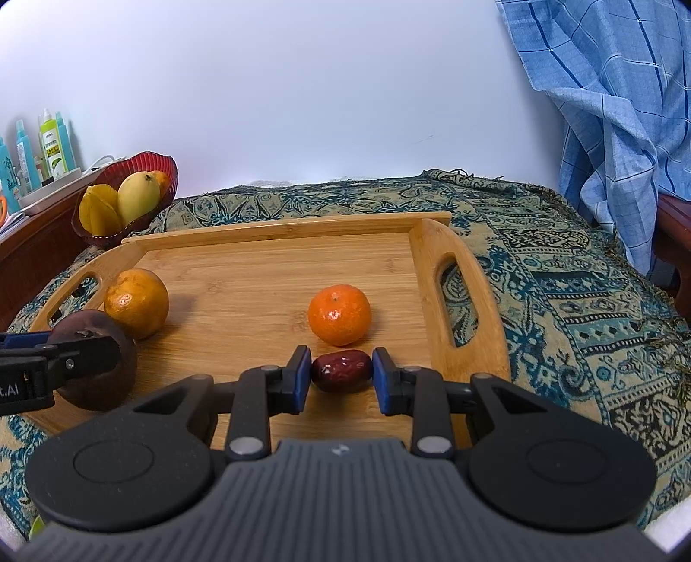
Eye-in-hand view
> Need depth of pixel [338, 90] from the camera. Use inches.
about 21.0in
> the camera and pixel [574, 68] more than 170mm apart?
yep
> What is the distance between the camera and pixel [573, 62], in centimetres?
about 37.1cm
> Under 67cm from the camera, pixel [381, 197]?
yep
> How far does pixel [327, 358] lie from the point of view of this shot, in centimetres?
about 14.6cm
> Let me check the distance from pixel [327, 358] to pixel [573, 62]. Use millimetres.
about 646mm
